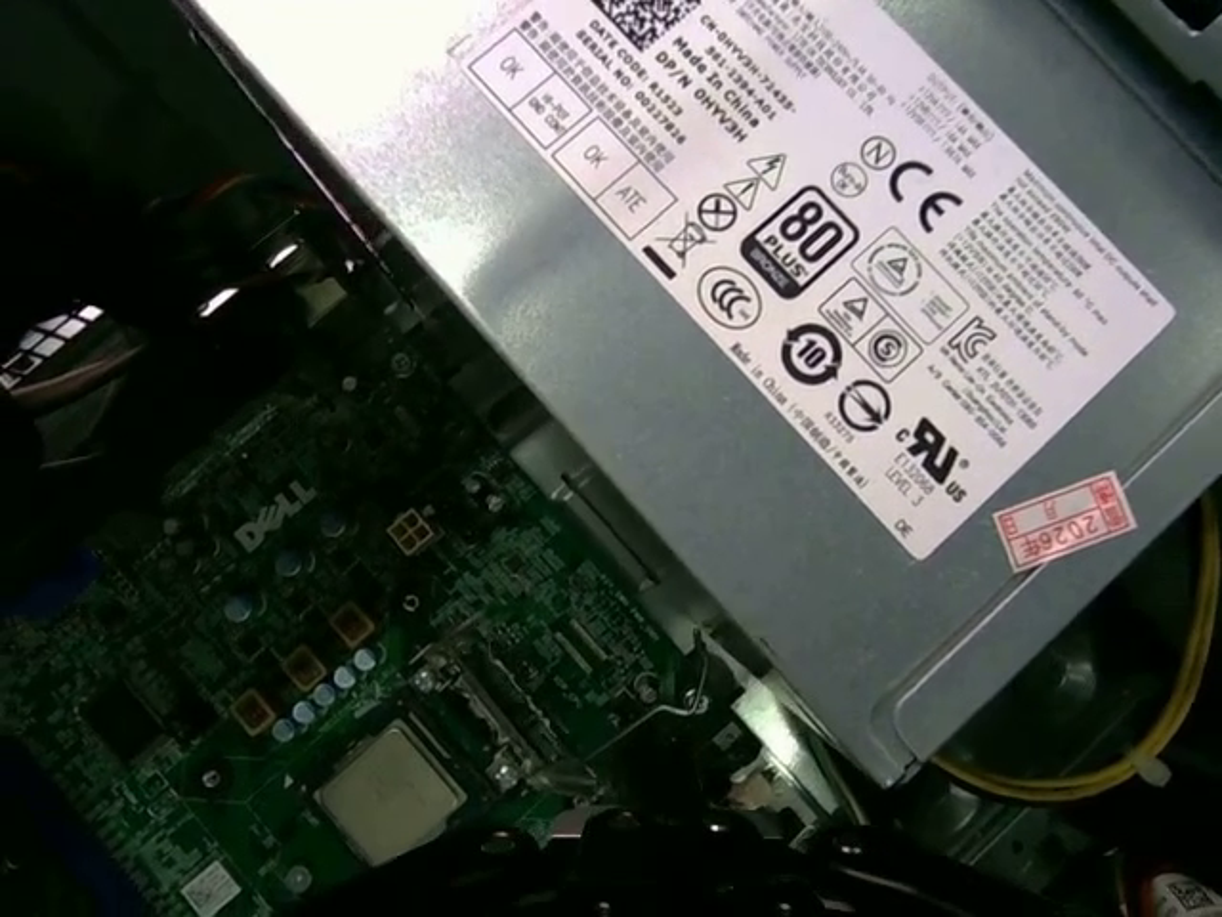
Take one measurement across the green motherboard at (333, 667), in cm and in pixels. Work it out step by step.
True span ≈ 15.9 cm
Edges: (112, 857), (538, 493)
Apparent span = √((538 − 112)² + (857 − 493)²) = 560 px
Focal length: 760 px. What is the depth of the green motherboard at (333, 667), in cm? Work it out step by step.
Depth = focal length × true span / apparent span = 760 × 15.9 / 560 = 21.6 cm
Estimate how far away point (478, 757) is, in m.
0.21
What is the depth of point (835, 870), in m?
0.10
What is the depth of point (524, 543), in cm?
22.4
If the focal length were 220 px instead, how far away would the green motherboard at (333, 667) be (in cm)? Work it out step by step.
Depth = focal length × true span / apparent span = 220 × 15.9 / 560 = 6.2 cm
